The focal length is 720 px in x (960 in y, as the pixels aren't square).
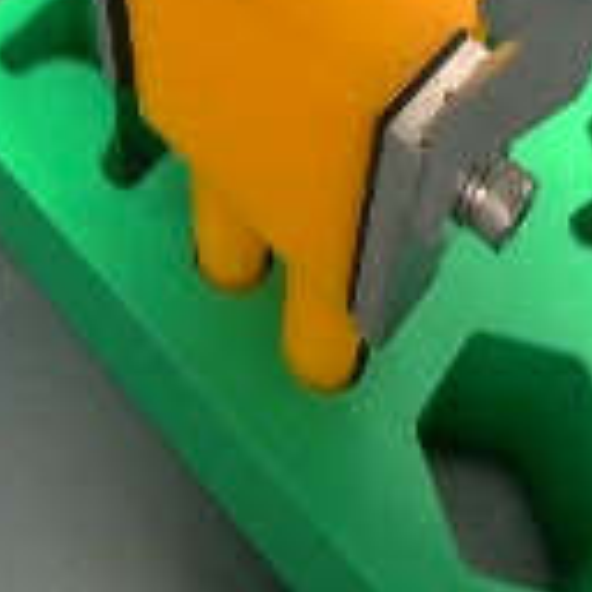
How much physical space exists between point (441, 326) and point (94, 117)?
108 millimetres

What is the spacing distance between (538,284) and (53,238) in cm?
13.3

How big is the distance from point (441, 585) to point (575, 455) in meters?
0.060

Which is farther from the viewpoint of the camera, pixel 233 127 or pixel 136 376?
pixel 136 376

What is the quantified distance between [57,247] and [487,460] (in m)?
0.140

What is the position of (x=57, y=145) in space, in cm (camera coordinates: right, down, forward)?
(-6.9, -3.3, 20.3)

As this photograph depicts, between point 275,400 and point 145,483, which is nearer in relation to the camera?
point 275,400

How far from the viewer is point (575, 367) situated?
0.193 m

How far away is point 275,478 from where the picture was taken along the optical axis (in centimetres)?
17.1

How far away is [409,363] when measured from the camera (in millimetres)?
185

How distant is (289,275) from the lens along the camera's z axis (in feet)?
0.582

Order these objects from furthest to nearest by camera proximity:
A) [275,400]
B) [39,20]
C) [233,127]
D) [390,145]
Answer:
1. [39,20]
2. [275,400]
3. [233,127]
4. [390,145]

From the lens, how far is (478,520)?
0.224 metres

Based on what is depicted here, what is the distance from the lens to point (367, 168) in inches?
4.94

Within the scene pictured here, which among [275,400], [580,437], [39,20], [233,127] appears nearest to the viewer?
[233,127]

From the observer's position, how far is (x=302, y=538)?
0.178m

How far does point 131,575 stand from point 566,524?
12.5cm

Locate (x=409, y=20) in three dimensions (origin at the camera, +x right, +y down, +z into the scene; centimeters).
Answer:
(2.0, -3.6, 12.9)

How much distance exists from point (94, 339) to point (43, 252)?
26mm

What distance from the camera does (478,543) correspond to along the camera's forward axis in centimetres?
22.1

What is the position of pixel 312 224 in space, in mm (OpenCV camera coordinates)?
(3, -11, 144)

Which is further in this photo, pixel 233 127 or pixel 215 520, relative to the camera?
pixel 215 520

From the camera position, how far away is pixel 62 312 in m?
0.234
